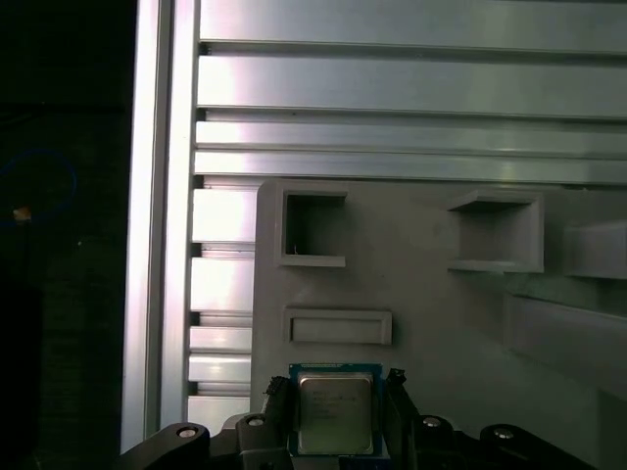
[request] Looking at this photo, what's the depth of the cpu at x=333, y=416? Tell me briefly.
[reply] It's about 0.141 metres away.
[request] If I'm looking through this camera, how far away is the grey tray at x=422, y=323? Tell me briefly.
[reply] Roughly 0.219 metres.
[request] How far away from the viewer does the point at x=111, y=449 sit? Tell me briefly.
[reply] The point at x=111, y=449 sits about 1.057 metres away.
[request] How far is the point at x=595, y=222 from where the picture was taken? Tell me briefly.
[reply] I'd estimate 0.219 metres.
[request] camera to the point at x=354, y=119 distance pls
Tell me briefly.
[reply] The depth is 0.232 metres.
[request] What distance is the slatted aluminium table at x=392, y=87 from the camera at? Tell me briefly.
[reply] Around 0.230 metres.
